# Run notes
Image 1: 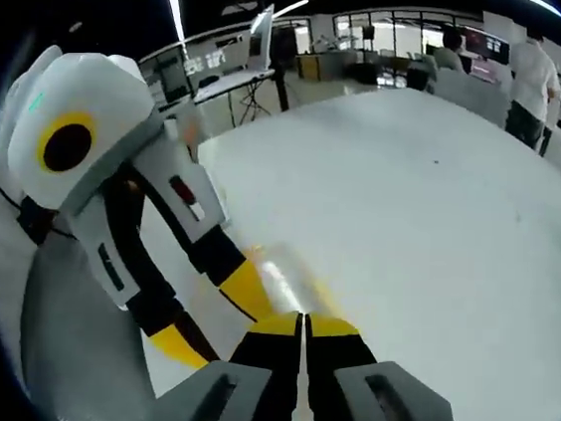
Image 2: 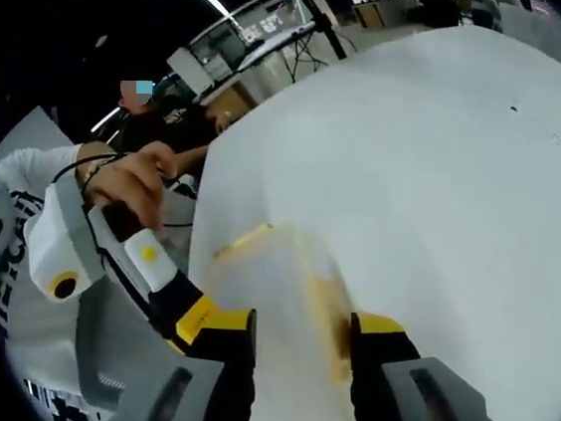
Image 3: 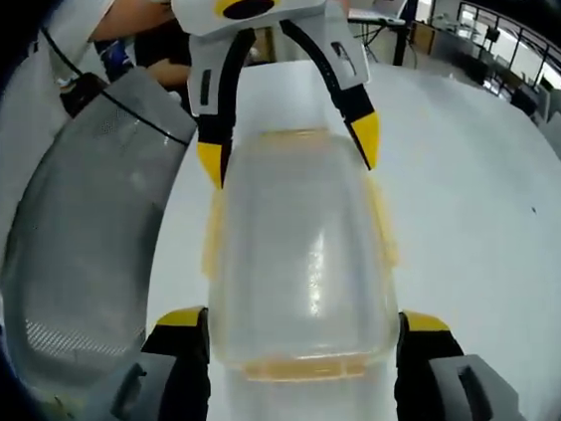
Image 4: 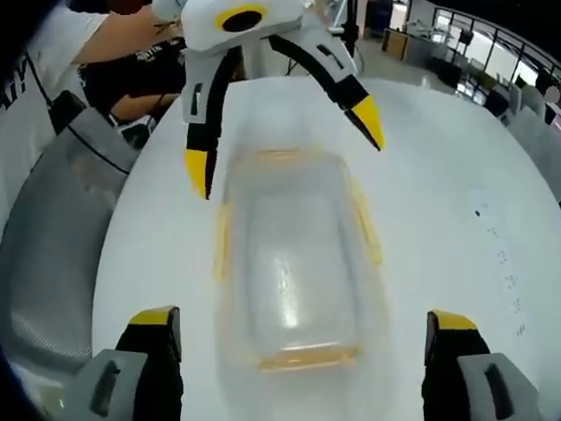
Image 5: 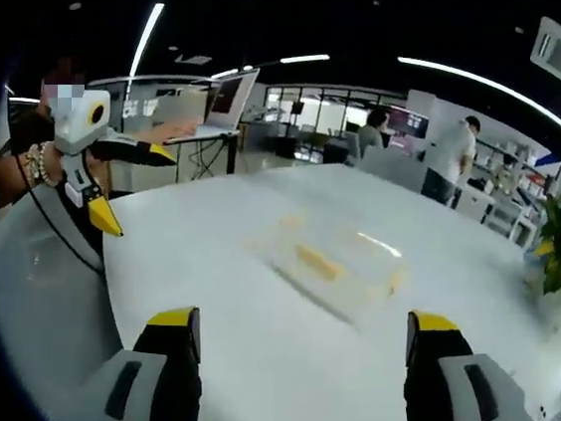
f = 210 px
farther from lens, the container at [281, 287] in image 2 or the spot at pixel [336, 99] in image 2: spot at pixel [336, 99] in image 2
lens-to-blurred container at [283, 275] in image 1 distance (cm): 23.9
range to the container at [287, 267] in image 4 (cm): 20.9
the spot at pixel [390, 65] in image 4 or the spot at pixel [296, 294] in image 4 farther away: spot at pixel [390, 65] in image 4
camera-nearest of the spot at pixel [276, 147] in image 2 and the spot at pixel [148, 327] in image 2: spot at pixel [148, 327] in image 2
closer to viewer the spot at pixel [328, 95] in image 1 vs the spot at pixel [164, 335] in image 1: spot at pixel [164, 335] in image 1
